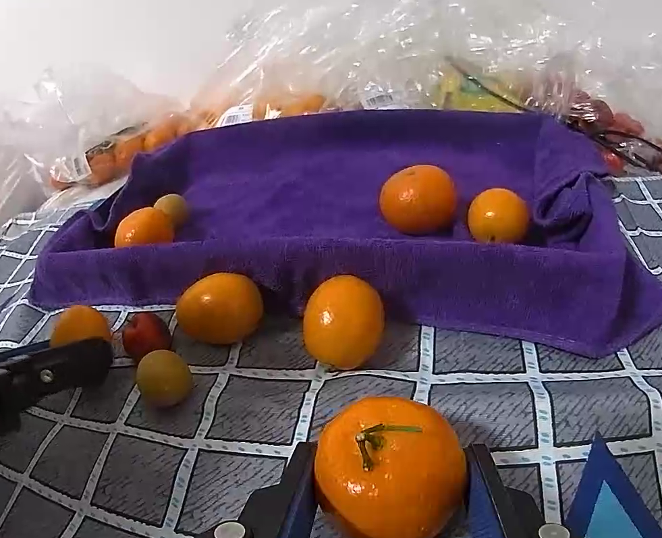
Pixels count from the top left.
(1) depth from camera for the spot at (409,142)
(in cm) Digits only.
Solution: 32.2
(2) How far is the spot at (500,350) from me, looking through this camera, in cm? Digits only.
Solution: 15.3
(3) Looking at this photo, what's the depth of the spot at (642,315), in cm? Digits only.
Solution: 14.3
